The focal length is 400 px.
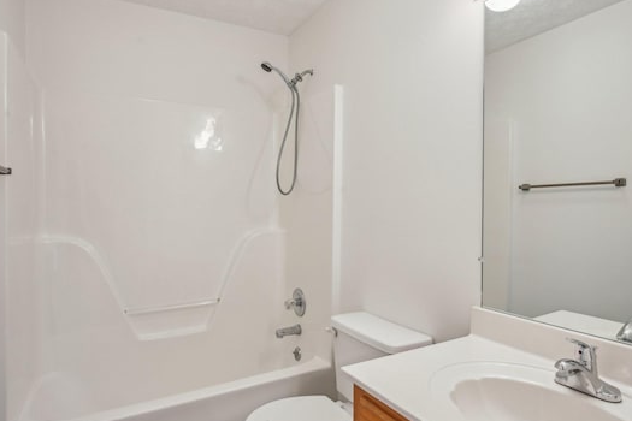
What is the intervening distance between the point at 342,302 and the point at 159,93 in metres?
1.66

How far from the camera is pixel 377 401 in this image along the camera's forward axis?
3.36 ft

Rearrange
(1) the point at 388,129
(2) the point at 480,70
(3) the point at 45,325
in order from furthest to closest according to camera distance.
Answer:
(3) the point at 45,325 > (1) the point at 388,129 > (2) the point at 480,70

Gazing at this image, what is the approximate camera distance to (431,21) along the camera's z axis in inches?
59.9

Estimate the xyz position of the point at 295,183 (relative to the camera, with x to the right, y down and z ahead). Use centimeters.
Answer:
(-13, -18, 257)

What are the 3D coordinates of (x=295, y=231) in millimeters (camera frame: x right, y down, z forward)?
(-130, 134, 2575)

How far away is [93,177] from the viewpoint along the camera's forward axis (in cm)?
228

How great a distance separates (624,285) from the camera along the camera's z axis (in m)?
1.01

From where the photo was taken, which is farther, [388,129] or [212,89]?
[212,89]

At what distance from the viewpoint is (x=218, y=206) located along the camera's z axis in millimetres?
2603

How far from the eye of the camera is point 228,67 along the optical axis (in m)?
2.60

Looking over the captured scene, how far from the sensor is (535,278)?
123cm

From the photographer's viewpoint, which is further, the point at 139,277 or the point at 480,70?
the point at 139,277

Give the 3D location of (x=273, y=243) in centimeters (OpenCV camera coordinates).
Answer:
(-28, 22, 272)

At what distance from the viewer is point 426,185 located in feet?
5.12

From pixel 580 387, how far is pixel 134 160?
2337mm

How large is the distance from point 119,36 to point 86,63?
9.7 inches

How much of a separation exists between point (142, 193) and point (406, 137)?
161 centimetres

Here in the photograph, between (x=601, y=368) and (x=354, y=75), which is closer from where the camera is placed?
(x=601, y=368)

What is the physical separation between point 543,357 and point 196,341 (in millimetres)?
1941

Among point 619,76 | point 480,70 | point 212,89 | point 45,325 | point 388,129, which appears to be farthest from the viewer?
point 212,89

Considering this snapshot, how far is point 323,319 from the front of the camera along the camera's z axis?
2.22 meters

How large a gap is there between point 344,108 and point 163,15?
131 cm
